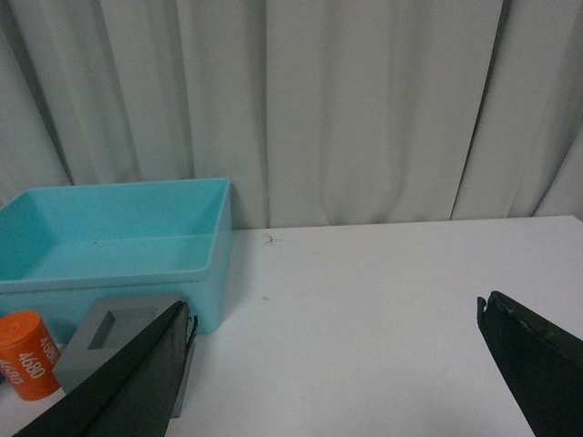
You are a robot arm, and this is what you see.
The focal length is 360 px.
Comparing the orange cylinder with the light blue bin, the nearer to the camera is the orange cylinder.
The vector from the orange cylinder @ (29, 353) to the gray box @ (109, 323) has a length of 73 mm.
